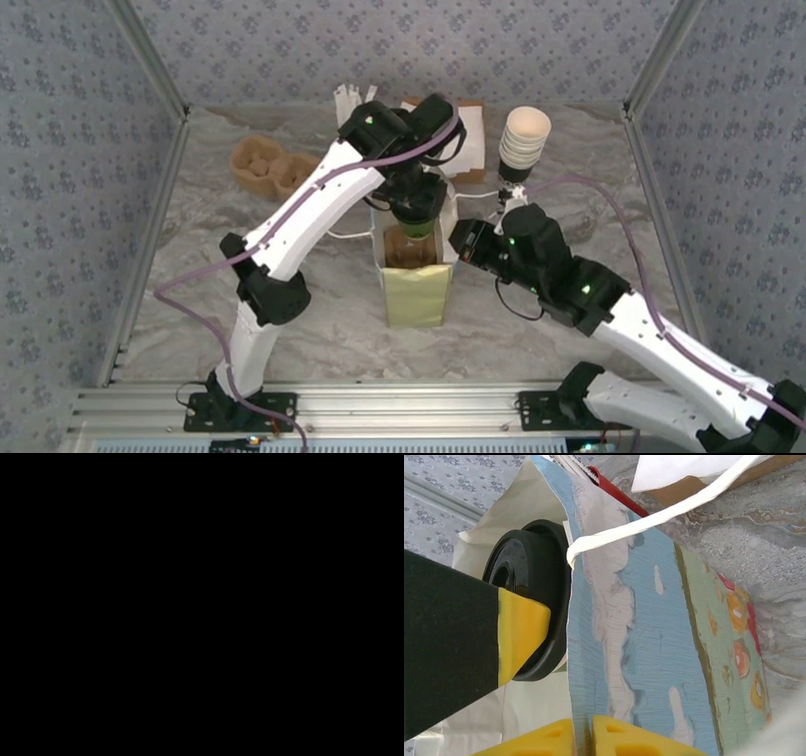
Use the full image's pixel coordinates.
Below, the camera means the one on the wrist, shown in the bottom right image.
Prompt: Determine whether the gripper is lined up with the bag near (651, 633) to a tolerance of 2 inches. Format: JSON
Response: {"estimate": true}

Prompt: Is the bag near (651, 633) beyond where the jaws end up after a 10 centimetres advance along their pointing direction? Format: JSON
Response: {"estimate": false}

